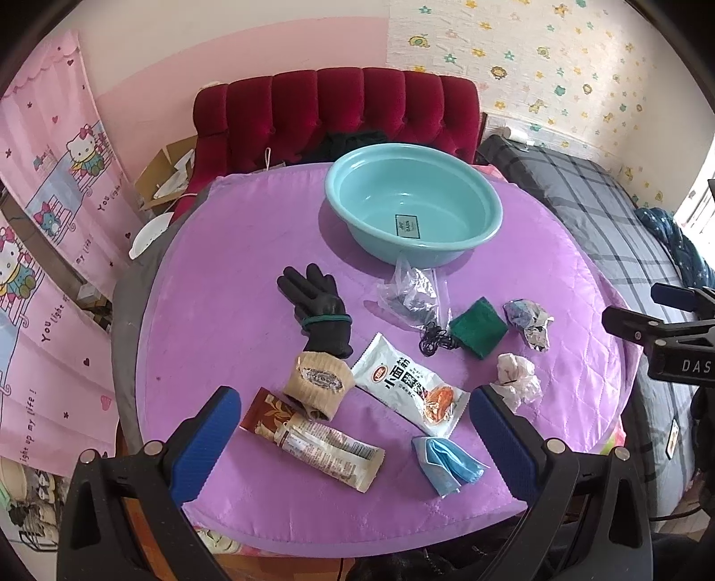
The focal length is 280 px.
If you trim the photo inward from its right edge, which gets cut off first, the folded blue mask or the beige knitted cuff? The folded blue mask
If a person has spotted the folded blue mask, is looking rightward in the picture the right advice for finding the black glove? No
